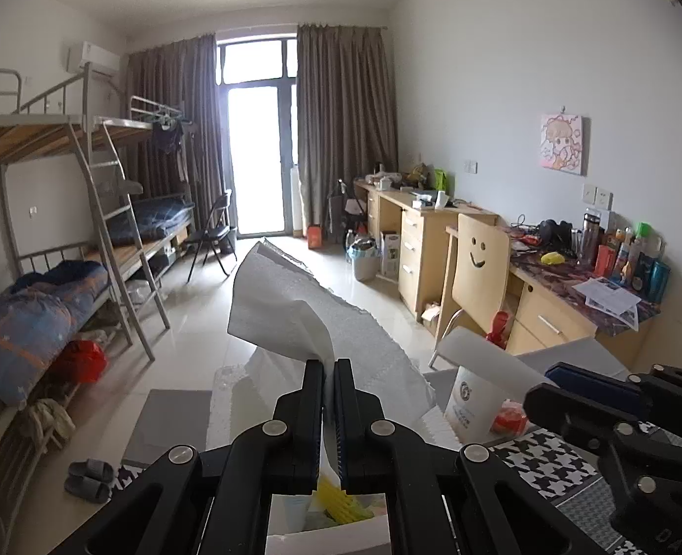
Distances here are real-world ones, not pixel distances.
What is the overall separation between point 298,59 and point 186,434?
356.9cm

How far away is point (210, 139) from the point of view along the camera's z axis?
288.5cm

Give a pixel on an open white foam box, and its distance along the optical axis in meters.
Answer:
(324, 548), 0.106 meters

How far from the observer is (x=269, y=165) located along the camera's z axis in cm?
331.6

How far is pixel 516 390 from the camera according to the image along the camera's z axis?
0.358 ft

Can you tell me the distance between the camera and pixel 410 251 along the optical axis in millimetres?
1872

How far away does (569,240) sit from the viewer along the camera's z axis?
3.244ft

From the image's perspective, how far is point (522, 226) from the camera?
4.344 feet

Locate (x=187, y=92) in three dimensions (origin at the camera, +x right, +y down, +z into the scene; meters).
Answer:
(-1.676, -2.103, 2.621)

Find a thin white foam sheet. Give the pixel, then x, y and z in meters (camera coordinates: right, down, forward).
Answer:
(295, 307), at (-0.017, 0.011, 0.115)

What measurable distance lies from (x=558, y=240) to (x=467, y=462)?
4.299 feet

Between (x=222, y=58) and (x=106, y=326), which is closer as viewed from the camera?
(x=106, y=326)

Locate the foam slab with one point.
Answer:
(477,356)

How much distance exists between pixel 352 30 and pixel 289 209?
237.3 cm

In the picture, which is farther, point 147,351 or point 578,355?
point 147,351

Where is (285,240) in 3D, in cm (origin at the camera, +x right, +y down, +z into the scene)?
(-64.1, -43.7, 347.0)

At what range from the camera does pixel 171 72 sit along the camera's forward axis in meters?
2.46

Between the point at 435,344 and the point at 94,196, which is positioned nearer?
the point at 94,196

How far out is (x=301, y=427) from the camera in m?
0.08

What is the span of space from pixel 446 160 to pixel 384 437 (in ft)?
8.36
